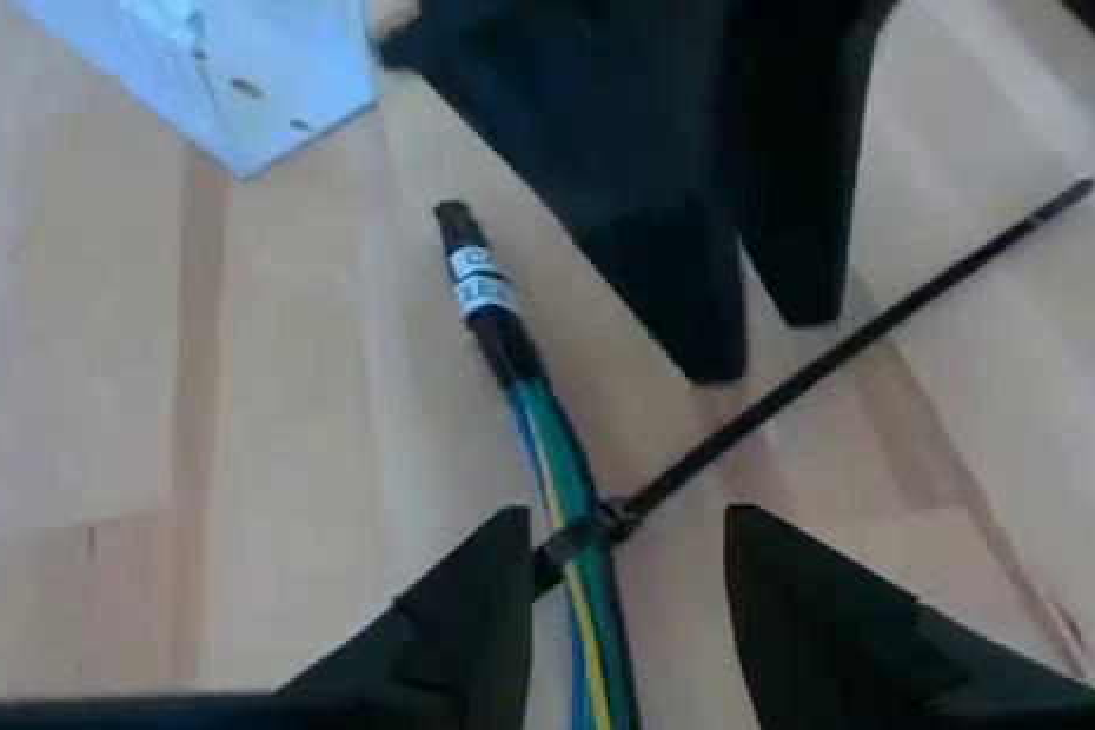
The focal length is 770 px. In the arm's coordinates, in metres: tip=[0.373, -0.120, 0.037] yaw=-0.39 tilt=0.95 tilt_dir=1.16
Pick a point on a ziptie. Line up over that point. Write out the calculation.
Ziptie: at (832, 363)
Where the gripper would land: (615, 648)
Error right in the image ~ 0.057 m
Error up in the image ~ 0.073 m
Image right, in the arm's axes = (cos(yaw), sin(yaw)) = (cos(-0.39), sin(-0.39)) = (0.925, -0.380)
Image up, in the arm's axes = (-sin(yaw), cos(yaw)) = (0.380, 0.925)
Move = error right * image right + error up * image up = 0.057 * (0.925, -0.380) + 0.073 * (0.380, 0.925) = (0.080, 0.046) m
Target = tip + move = (0.373, -0.120) + (0.080, 0.046) = (0.453, -0.074) m
Distance to move = sqrt(0.080**2 + 0.046**2) = 0.092 m
Lined up before moving (within 0.02 m)? 0.092 >= 0.02, so no
